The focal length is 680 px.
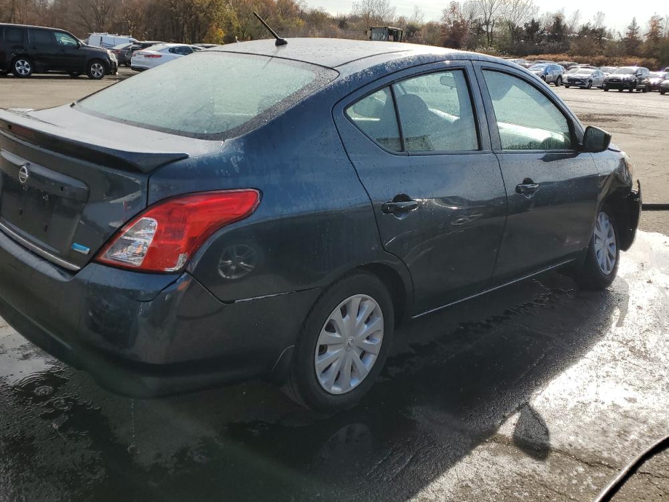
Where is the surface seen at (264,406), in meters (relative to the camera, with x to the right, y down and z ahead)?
(-0.34, 0.76, 3.36)

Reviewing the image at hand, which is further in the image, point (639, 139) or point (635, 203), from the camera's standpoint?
point (639, 139)

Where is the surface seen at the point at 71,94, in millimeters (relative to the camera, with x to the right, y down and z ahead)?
(-7357, -4383, 18802)

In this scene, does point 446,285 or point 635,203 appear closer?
point 446,285

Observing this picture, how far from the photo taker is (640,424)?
3.45 metres

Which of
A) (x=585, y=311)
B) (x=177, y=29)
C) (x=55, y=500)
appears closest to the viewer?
(x=55, y=500)

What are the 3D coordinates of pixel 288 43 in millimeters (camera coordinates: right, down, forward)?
(-260, -1174, 3841)

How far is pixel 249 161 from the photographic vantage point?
2690 millimetres

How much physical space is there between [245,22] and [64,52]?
3320 cm

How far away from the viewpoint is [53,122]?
3.05 metres

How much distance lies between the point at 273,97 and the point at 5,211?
132 cm

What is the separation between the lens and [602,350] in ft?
14.2

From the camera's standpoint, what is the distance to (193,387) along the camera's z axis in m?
2.66

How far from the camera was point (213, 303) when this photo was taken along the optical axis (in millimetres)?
2572

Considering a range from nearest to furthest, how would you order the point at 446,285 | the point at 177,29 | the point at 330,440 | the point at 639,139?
the point at 330,440, the point at 446,285, the point at 639,139, the point at 177,29

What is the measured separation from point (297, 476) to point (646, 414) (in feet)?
6.20

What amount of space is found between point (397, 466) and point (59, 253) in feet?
5.46

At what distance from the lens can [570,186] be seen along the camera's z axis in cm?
452

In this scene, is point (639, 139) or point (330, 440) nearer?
point (330, 440)

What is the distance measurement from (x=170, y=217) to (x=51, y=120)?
3.51 ft

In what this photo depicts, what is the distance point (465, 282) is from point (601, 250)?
1.96 m

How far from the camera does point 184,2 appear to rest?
5696 cm

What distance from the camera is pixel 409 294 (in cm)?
346
